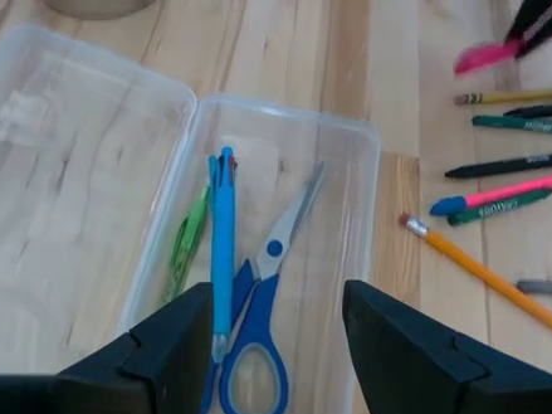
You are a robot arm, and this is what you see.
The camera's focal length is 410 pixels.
> Rotate the picture 90 degrees anticlockwise: which edge, bottom or top, is the green pen @ <187, 239> now closer to?
bottom
> If the gripper is at the image centre, which way, right or left, must it move in the image to reach the green pen @ <187, 239>?
left
